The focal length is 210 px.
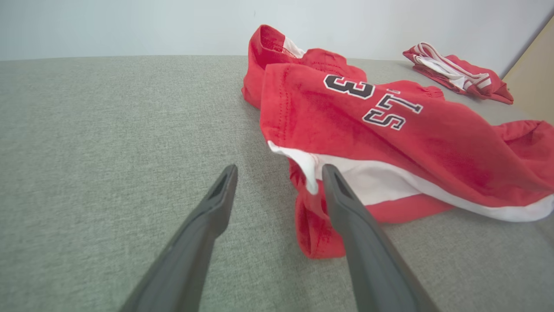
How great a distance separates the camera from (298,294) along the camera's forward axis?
0.116m

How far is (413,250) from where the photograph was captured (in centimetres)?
14.6

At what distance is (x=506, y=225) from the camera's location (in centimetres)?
17.9

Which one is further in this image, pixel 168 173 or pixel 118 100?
pixel 118 100

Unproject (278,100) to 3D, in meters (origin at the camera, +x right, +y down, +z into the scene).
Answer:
(0.000, -0.045, 0.144)

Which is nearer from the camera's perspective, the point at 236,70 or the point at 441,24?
the point at 236,70

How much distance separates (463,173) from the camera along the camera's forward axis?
6.01 inches

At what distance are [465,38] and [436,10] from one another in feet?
0.823

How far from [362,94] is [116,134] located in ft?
0.625

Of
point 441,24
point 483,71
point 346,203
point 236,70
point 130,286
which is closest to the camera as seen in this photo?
point 346,203

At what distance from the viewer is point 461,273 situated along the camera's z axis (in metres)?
0.142

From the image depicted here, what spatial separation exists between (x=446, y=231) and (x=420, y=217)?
0.076 ft

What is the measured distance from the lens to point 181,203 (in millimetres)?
135

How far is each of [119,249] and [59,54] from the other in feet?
1.686

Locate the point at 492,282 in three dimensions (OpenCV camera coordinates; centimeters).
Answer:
(15.8, 8.7, 14.3)

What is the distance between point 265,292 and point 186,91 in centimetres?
20.7

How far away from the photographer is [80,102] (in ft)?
0.614

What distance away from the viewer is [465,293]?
0.134 m

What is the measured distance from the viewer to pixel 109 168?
14.2cm

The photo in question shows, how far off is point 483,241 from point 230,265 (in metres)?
0.201

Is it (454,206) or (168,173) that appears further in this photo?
(454,206)

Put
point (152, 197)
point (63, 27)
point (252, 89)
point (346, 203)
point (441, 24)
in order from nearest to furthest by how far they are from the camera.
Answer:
1. point (346, 203)
2. point (152, 197)
3. point (252, 89)
4. point (63, 27)
5. point (441, 24)

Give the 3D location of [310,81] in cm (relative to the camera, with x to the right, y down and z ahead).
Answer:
(2.2, -5.9, 14.5)
